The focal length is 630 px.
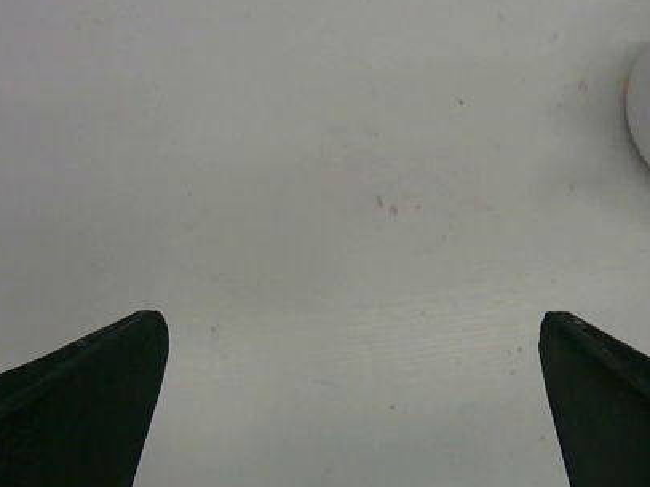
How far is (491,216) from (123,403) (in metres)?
0.340

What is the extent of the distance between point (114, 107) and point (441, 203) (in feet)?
0.758

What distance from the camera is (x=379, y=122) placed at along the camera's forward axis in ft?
1.442

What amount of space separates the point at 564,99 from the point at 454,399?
0.235m

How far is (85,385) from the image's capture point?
0.371 feet

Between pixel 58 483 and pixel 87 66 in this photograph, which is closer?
pixel 58 483

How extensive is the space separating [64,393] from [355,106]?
1.190 ft

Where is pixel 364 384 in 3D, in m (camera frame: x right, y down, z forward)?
(0.026, 0.090, 0.396)

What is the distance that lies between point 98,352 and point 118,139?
13.20 inches

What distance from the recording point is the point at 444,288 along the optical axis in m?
0.413

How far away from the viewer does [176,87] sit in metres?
0.439

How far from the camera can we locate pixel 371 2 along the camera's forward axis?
463 mm

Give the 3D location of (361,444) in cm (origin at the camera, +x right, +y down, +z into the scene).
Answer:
(2.3, 12.6, 38.7)

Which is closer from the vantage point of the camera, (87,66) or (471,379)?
(471,379)

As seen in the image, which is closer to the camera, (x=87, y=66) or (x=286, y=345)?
(x=286, y=345)

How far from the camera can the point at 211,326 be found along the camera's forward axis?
0.400 metres

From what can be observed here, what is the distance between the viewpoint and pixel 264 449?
0.384m

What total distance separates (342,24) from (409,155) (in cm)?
11.1

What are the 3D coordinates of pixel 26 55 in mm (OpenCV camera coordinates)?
(-202, -128, 440)

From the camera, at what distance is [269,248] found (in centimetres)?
41.4

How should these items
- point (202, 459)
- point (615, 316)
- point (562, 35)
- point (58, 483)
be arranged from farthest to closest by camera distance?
1. point (562, 35)
2. point (615, 316)
3. point (202, 459)
4. point (58, 483)

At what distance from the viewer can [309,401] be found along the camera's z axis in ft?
1.286

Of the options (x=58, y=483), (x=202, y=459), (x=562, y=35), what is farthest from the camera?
(x=562, y=35)
